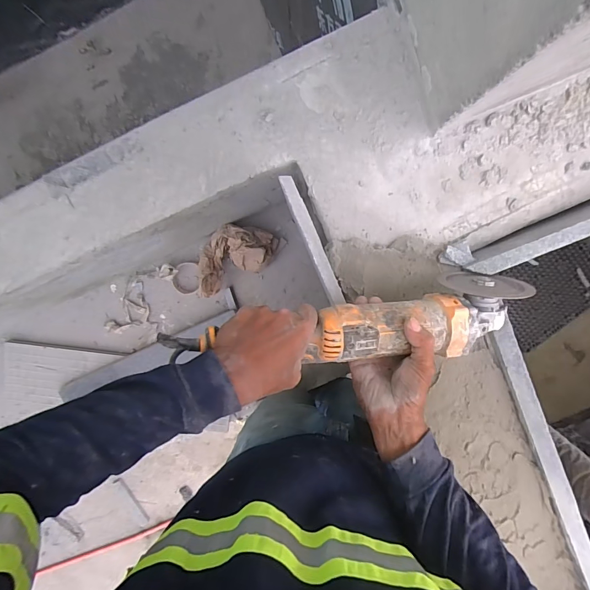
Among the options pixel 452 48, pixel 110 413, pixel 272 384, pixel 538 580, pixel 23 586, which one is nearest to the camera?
pixel 23 586

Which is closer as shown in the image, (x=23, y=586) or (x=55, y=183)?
(x=23, y=586)

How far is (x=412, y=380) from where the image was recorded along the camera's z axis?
1.272ft

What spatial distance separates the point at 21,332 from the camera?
36.47 inches

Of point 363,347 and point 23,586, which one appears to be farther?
point 363,347

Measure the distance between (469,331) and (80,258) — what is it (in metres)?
0.570

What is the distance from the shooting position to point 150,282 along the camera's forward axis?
89.1 centimetres

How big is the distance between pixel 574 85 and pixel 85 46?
6.318 feet

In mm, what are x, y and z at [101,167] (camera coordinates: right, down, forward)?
(-287, -188, 520)

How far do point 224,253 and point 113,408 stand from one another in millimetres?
567

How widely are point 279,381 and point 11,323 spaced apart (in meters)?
0.826

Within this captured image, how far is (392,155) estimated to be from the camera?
0.509m

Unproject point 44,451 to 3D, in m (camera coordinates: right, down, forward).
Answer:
(-0.184, 0.115, 0.258)

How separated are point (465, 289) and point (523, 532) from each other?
43.5 cm

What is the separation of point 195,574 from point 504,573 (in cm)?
27.9

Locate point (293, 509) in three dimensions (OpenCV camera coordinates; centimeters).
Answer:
(-0.2, 18.6, 30.5)

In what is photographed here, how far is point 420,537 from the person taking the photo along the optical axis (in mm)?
357

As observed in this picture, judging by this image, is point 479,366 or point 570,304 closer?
point 479,366

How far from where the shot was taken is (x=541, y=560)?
22.36 inches

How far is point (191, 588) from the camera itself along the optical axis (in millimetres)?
232

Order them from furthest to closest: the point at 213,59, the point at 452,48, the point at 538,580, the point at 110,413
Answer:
the point at 213,59 > the point at 538,580 > the point at 452,48 > the point at 110,413

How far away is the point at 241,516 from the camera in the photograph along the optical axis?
0.287 m

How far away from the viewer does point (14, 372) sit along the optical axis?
3.007 feet
